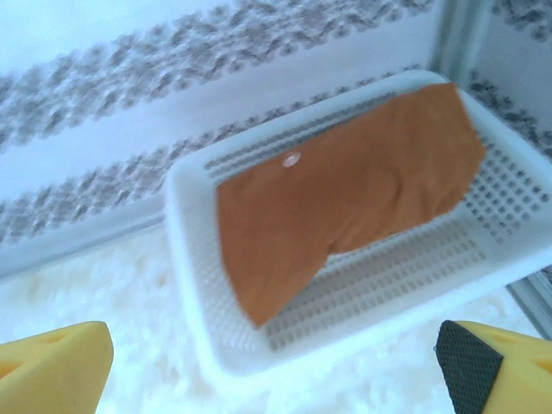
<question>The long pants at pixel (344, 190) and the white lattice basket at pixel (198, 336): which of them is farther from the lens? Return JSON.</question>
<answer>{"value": "long pants"}</answer>
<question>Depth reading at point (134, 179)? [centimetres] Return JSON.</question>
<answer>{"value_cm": 44.0}</answer>
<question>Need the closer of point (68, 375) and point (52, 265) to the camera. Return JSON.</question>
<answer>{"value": "point (68, 375)"}</answer>
